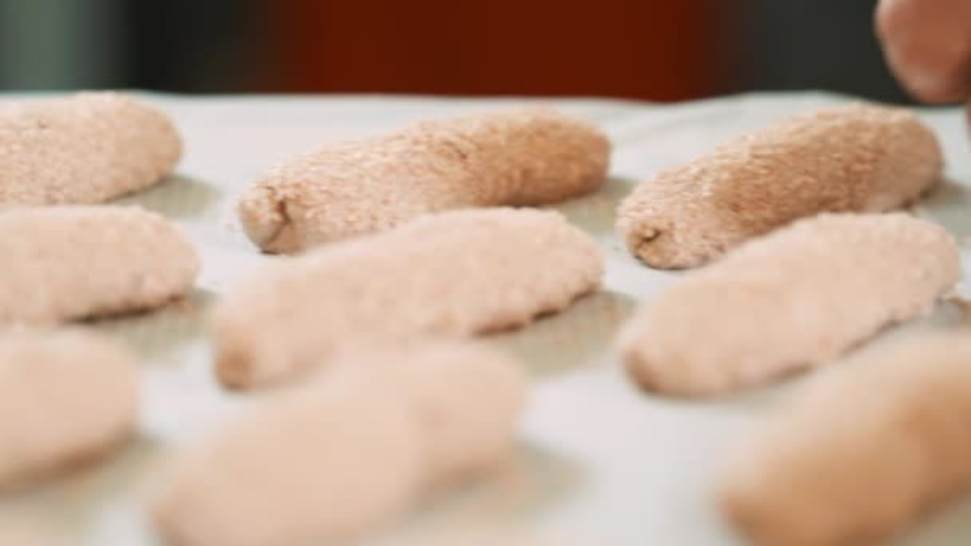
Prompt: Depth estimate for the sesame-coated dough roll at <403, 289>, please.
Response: 451 mm

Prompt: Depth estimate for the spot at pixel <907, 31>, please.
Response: 579 mm

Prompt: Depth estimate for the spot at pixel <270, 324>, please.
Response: 431 mm

